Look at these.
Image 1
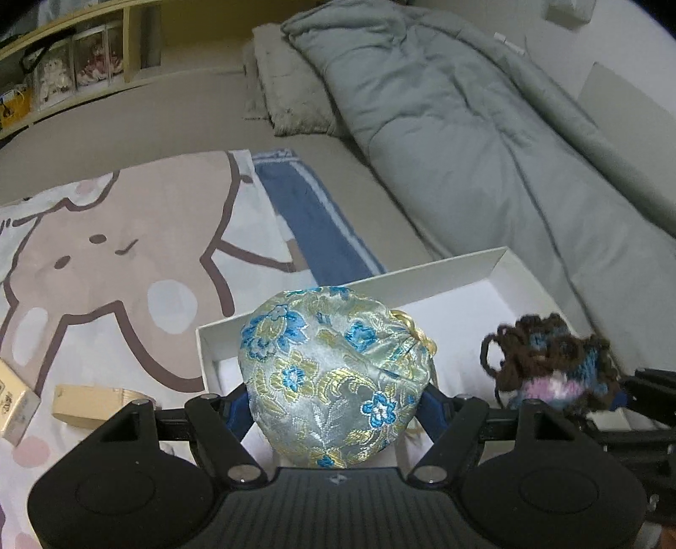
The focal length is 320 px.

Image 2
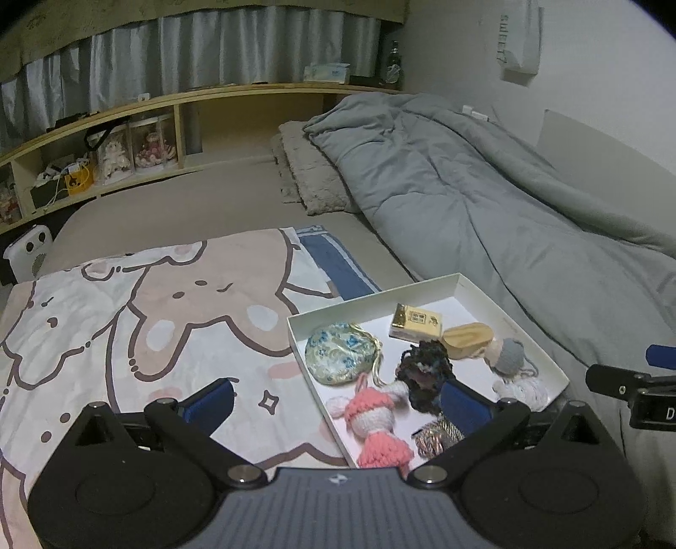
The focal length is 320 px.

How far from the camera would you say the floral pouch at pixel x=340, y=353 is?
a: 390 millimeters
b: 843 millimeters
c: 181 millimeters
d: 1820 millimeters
a: 390 millimeters
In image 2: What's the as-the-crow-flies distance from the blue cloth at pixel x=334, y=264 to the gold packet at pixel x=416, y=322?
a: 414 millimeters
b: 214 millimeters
b: 214 millimeters
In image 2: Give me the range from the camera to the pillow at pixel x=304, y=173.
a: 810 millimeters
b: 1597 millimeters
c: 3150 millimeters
a: 810 millimeters
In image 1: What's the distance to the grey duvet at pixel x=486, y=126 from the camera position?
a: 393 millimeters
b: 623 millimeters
a: 393 millimeters
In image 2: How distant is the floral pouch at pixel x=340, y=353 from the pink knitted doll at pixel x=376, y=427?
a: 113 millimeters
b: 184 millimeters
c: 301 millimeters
a: 113 millimeters
